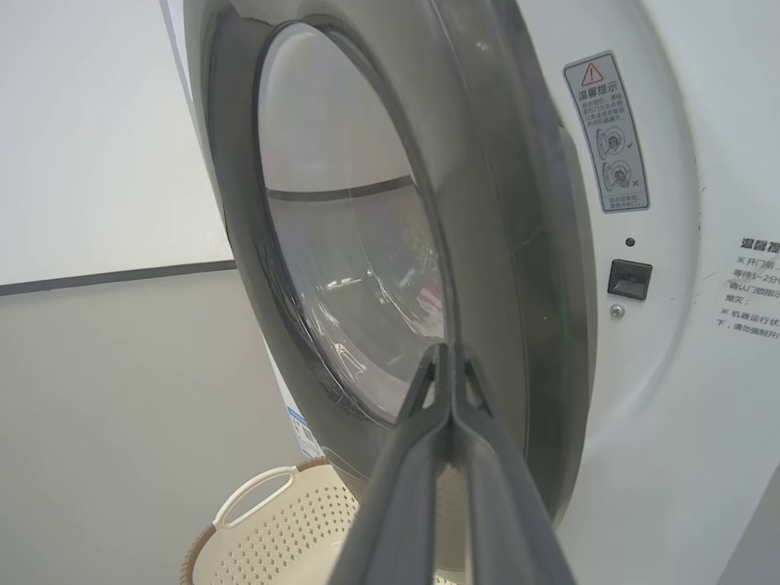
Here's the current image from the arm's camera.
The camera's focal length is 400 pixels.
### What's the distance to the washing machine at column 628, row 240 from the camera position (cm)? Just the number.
20.7

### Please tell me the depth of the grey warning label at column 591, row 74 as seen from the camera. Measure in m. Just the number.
0.187

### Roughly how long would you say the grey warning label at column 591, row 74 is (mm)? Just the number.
75

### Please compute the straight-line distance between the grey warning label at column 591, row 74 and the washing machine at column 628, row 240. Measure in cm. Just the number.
8.4

